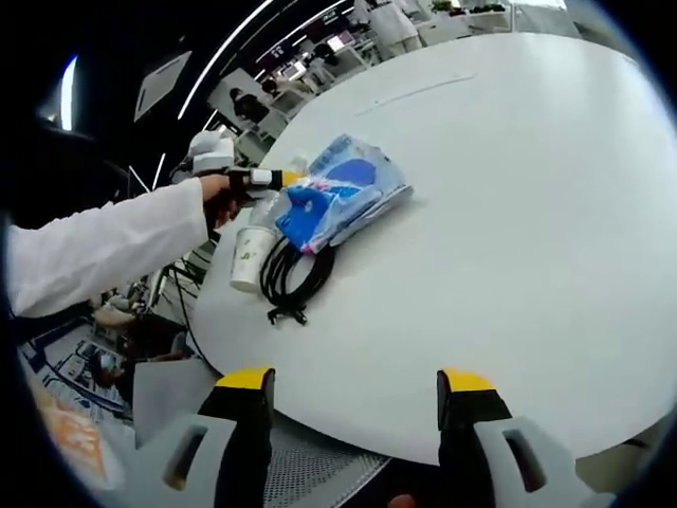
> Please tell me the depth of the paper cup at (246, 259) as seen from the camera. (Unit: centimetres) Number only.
27.8
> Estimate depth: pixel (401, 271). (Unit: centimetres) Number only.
19.4
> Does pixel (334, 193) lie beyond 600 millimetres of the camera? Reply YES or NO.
NO
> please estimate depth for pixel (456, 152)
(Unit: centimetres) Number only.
21.7
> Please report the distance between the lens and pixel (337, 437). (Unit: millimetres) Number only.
151
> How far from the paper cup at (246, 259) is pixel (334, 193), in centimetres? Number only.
14.6
